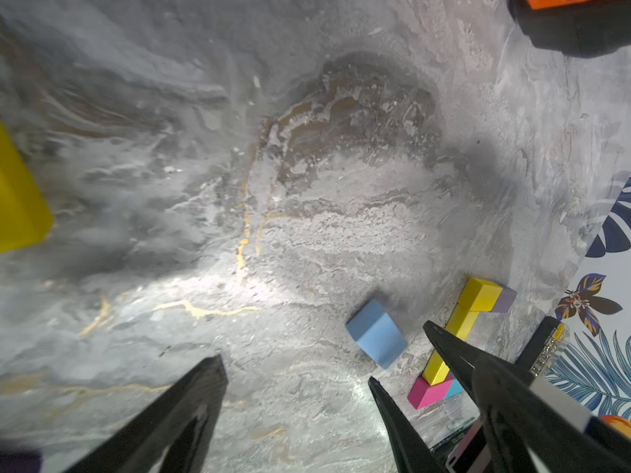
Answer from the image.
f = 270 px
Operator: Estimate the left/right move needed to align the gripper with the pale purple block at x=508, y=298. I need it in inches.
Robot: 7.8 right
Operator: how far in front of the tool tip is the pale purple block at x=508, y=298, along the approach
I need it in inches.
Robot: 7.6
